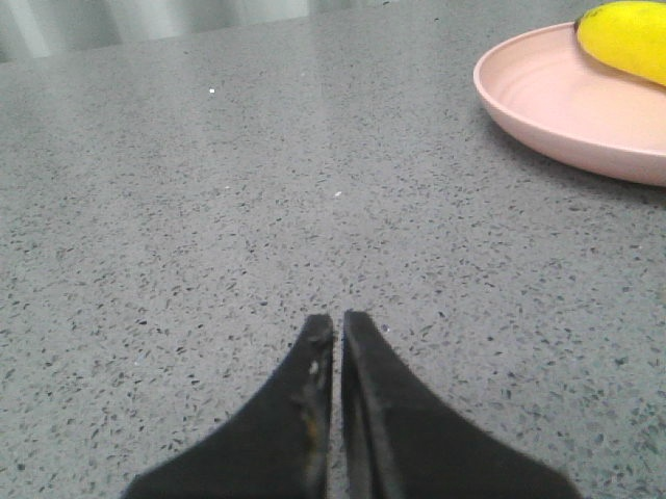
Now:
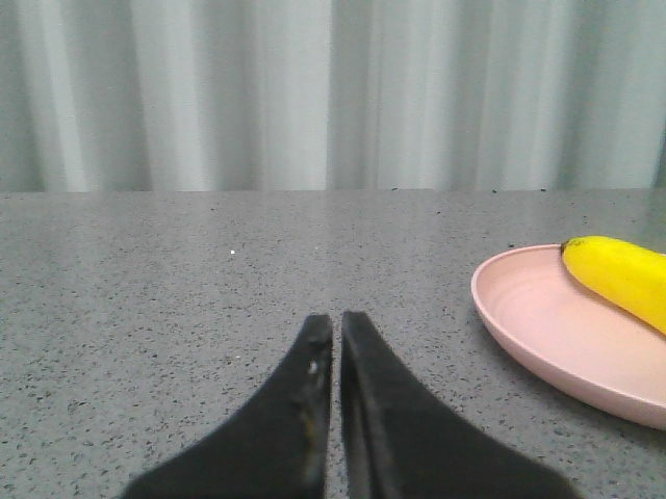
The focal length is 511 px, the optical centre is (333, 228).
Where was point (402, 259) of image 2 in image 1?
[398, 71]
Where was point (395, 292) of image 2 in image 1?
[392, 104]
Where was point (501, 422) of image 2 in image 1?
[511, 208]
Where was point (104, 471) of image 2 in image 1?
[103, 305]
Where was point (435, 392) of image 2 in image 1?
[439, 191]
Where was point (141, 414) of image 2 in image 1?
[134, 251]
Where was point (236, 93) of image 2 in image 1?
out of view
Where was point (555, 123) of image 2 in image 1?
out of view
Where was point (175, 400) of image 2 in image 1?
[168, 235]
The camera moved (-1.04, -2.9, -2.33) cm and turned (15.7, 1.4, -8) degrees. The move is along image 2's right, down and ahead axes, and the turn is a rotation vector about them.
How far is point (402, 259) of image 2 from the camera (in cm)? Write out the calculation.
In image 1: (398, 71)
Lens distortion: small
Without the rotation = (398, 71) rotated by (-15.7, -1.4, 8) degrees = (394, 225)
Disparity in y = 225 − 259 = -34 px
Pixels from centre = 225 − 228 = -3 px
Depth = (focal length × move down − pixels from centre × move ahead) / disparity = (511 × (-2.9) − (-3) × (-2.33)) / (-34) = (-1481.9 − 6.99) / (-34) = -1488.89 / (-34) = 43.8 cm
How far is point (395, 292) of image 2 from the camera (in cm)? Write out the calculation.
In image 1: (392, 104)
Lens distortion: small
Without the rotation = (392, 104) rotated by (-15.7, -1.4, 8) degrees = (385, 254)
Disparity in y = 254 − 292 = -38 px
Pixels from centre = 254 − 228 = 26 px
Depth = (focal length × move down − pixels from centre × move ahead) / disparity = (511 × (-2.9) − 26 × (-2.33)) / (-38) = (-1481.9 − (-60.58)) / (-38) = -1421.32 / (-38) = 37.4 cm
